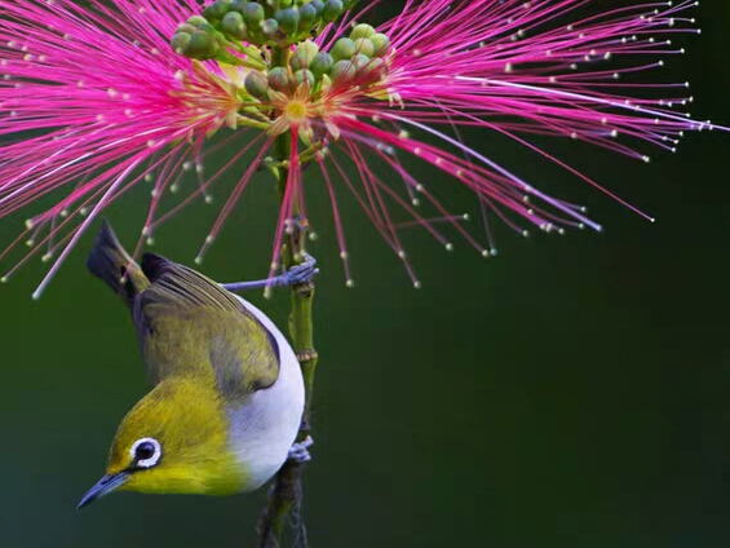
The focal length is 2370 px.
grip width for the small yellow-green bird at (199,381) (cm) = 4.2
